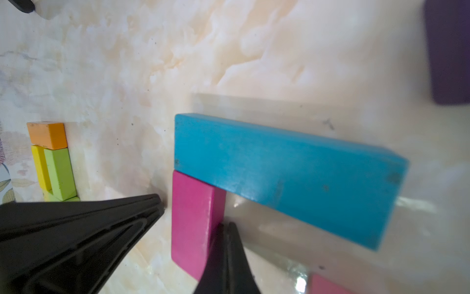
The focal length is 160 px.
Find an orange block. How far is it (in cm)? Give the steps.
Pixel: (46, 132)
Opposite edges: (46, 121), (48, 148)
Size in the image = √((48 − 46)² + (148 − 121)²) = 27 px
True size ≈ 3.0 cm
Depth = focal length × true size / size in the image = 160 × 3.0 / 27 = 17.8 cm
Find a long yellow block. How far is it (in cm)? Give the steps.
Pixel: (36, 149)
Opposite edges: (37, 145), (45, 190)
Size in the image = √((45 − 37)² + (190 − 145)²) = 46 px
True size ≈ 6.0 cm
Depth = focal length × true size / size in the image = 160 × 6.0 / 46 = 20.9 cm
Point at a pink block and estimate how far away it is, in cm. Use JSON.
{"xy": [198, 201], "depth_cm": 8.4}
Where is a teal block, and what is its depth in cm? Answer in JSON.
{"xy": [332, 182], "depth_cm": 5.5}
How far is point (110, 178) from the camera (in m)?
0.162
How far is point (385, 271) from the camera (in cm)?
6.2
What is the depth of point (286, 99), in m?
0.072
